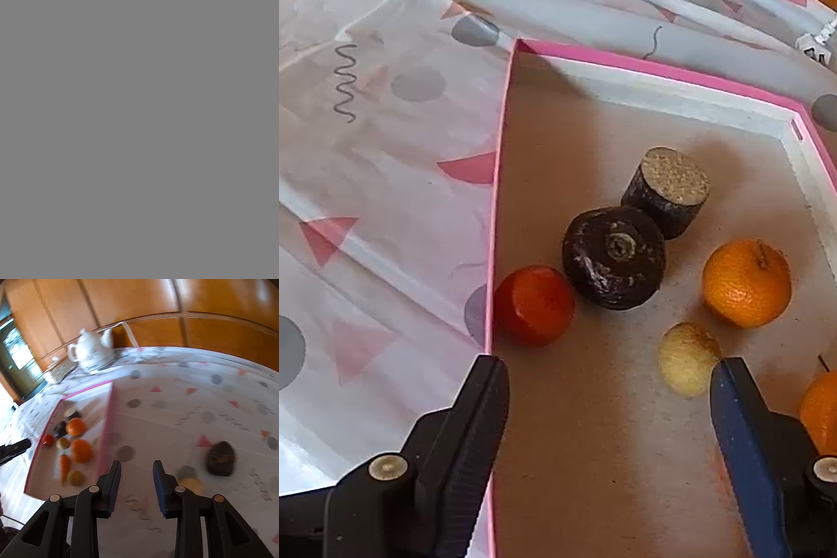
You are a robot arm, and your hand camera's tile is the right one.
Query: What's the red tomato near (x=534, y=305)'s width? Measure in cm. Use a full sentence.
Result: The width across the red tomato near (x=534, y=305) works out to 2.6 cm.
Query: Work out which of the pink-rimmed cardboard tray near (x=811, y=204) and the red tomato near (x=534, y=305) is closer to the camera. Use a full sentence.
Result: Between the pink-rimmed cardboard tray near (x=811, y=204) and the red tomato near (x=534, y=305), the lens is nearest to the red tomato.
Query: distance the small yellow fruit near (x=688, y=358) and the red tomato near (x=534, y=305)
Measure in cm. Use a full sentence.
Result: The distance separating the small yellow fruit near (x=688, y=358) and the red tomato near (x=534, y=305) is roughly 5.8 cm.
